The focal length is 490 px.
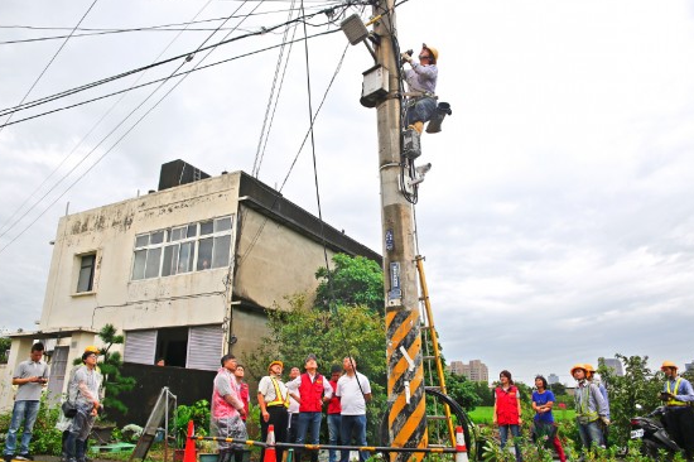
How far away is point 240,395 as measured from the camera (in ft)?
25.0

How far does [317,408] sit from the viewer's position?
8.14 meters

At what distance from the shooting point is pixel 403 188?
6897mm

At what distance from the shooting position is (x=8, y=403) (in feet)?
57.7

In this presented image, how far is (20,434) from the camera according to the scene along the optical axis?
29.9ft

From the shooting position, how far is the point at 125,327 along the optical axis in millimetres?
17549

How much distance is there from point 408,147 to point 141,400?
10.6m

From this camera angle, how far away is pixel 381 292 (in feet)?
57.1

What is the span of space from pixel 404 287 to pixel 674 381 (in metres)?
5.11

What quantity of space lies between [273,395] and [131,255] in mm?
12802

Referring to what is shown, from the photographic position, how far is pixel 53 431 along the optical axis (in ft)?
30.4

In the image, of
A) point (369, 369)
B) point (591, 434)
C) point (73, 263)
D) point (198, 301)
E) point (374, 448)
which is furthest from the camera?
point (73, 263)

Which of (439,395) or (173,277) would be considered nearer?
(439,395)

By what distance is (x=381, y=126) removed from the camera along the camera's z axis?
723 cm

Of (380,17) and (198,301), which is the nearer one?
(380,17)

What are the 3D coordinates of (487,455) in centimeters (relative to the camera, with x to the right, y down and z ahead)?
(211, 336, 745)

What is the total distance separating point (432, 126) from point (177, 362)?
13696 millimetres

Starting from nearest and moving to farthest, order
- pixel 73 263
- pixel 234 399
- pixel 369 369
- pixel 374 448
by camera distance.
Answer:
1. pixel 374 448
2. pixel 234 399
3. pixel 369 369
4. pixel 73 263

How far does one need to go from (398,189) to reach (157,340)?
1318 centimetres

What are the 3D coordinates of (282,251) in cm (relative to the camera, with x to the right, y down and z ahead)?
(-236, 75, 1774)

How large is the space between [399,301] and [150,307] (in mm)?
13259

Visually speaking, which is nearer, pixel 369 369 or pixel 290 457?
pixel 290 457

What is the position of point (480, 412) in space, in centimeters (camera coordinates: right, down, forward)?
(568, 773, 2115)
